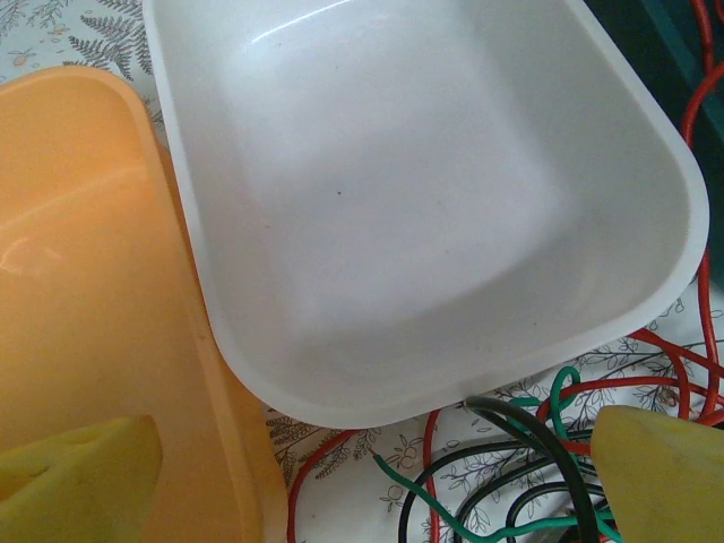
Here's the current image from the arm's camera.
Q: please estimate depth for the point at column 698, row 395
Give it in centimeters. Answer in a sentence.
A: Its depth is about 17.3 cm.
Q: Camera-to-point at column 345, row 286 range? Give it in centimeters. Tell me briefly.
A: 20.7 cm from the camera.
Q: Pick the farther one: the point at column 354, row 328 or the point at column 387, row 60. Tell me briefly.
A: Looks like the point at column 387, row 60.
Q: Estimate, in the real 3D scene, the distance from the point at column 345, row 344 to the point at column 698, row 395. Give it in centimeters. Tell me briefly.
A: Best guess: 14.4 cm.
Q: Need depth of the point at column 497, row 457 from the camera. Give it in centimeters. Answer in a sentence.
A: The point at column 497, row 457 sits about 17.7 cm away.
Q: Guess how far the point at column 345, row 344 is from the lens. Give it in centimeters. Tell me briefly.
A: 19.9 cm, roughly.
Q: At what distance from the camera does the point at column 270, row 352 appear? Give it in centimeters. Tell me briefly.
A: Roughly 17.4 cm from the viewpoint.
